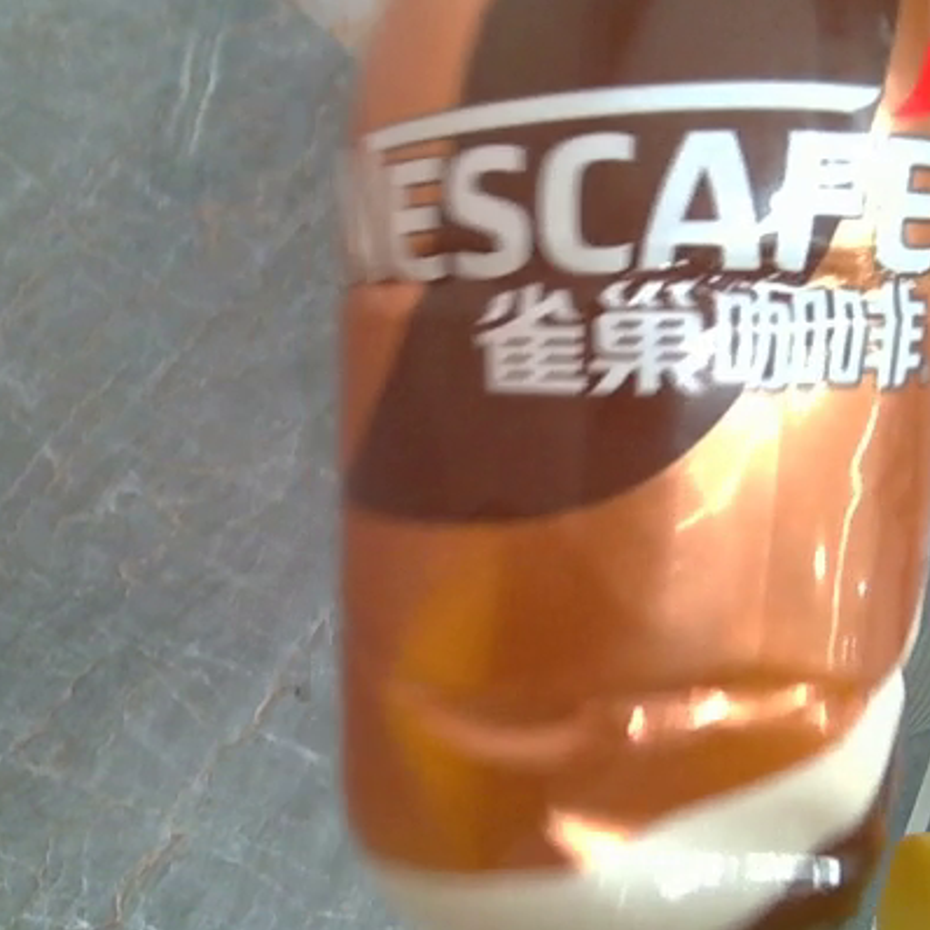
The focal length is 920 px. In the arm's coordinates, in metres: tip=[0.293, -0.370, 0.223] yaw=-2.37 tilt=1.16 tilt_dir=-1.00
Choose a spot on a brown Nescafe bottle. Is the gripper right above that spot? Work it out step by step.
Brown Nescafe bottle: at (660, 206)
Going straight down, the gripper lands at: (423, 874)
Gap right in the picture ≈ -0.006 m, after correcting for the viewing angle (in raw pixels, the point is right of the landing spot)
Gap up in the picture ≈ 0.031 m
Picture right, in the arm's axes = (cos(yaw), sin(yaw)) = (cos(-2.37), sin(-2.37)) = (-0.717, -0.697)
Picture up, in the arm's axes = (-sin(yaw), cos(yaw)) = (0.697, -0.717)
Move = gap right * picture right + gap up * picture up = -0.006 * (-0.717, -0.697) + 0.031 * (0.697, -0.717) = (0.026, -0.018) m
Target = tip + move = (0.293, -0.370) + (0.026, -0.018) = (0.319, -0.388) m
Length of the move = sqrt(0.026^2 + (-0.018)^2) = 0.032 m
Lined up (within 0.02 m)? 0.032 >= 0.02, so no
